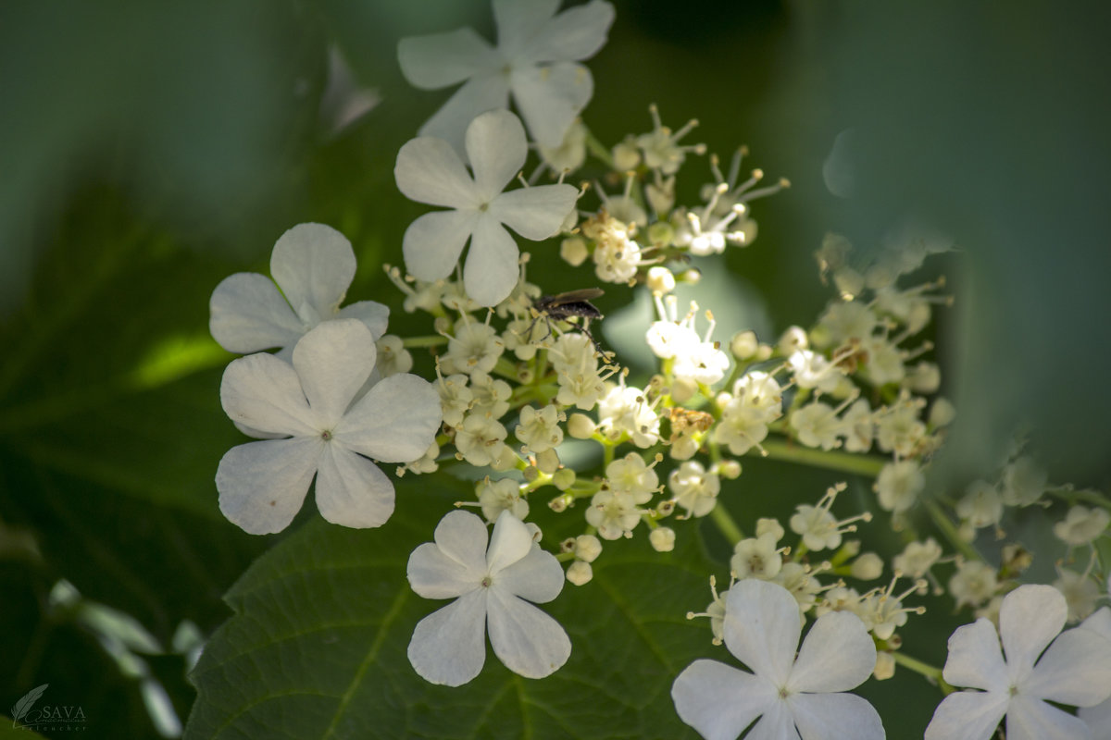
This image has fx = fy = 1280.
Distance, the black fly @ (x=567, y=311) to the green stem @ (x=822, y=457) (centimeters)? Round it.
About 3 cm.

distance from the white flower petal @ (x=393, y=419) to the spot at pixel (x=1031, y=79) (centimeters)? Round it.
About 6 cm.

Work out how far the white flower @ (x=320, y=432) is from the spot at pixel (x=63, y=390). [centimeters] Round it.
About 4 cm.

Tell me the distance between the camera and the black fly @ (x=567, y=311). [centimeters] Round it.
About 12 cm.

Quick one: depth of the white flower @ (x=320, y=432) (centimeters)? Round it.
About 12 cm.

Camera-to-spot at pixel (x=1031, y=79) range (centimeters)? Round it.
About 8 cm.

